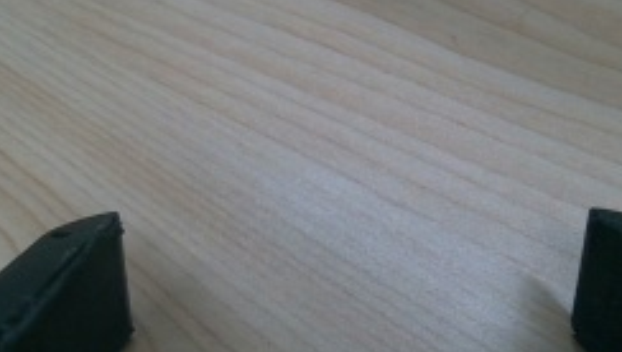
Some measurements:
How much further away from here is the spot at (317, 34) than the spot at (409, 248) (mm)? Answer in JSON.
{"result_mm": 29}
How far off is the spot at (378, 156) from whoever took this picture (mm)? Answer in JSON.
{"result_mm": 120}
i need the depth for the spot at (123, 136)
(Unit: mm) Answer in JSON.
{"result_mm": 122}
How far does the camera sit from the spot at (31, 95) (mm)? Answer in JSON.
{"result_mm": 127}
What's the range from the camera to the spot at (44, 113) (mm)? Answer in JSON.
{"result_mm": 125}
